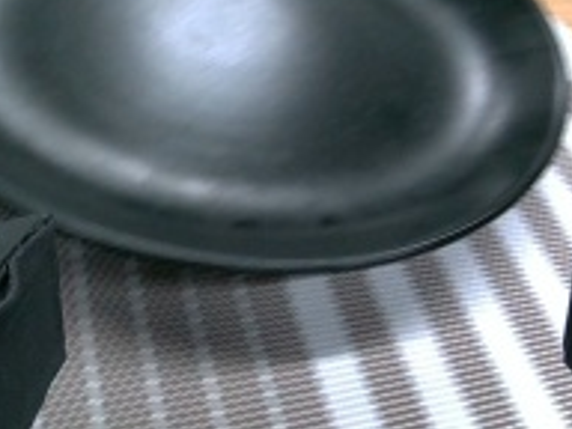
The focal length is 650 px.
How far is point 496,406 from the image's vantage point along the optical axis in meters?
0.156

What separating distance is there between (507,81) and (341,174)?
6.9cm

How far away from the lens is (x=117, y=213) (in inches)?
6.03

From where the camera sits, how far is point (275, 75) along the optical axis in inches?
8.17

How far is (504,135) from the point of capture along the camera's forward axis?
0.628 feet

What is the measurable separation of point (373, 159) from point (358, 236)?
4.1 centimetres

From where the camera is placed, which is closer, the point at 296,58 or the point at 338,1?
the point at 296,58

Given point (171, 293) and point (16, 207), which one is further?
point (171, 293)

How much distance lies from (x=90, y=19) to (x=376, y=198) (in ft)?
0.361

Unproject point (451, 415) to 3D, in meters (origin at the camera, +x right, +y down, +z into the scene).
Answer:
(0.038, 0.047, 0.153)

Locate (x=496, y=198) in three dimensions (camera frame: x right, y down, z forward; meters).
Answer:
(0.052, -0.004, 0.163)

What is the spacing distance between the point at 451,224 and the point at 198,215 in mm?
61

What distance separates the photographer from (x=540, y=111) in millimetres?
192

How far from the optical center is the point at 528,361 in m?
0.166

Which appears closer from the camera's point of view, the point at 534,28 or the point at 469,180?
the point at 469,180

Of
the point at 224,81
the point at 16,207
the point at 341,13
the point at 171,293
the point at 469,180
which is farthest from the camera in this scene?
the point at 341,13

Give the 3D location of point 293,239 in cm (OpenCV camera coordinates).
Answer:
(0.2, 0.6, 15.2)

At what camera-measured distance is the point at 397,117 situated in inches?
7.96

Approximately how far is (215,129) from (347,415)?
88mm

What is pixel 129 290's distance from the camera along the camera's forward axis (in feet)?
0.514

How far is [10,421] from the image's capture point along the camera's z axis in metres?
0.073

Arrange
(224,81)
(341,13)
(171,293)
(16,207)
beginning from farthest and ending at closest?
(341,13) → (224,81) → (171,293) → (16,207)
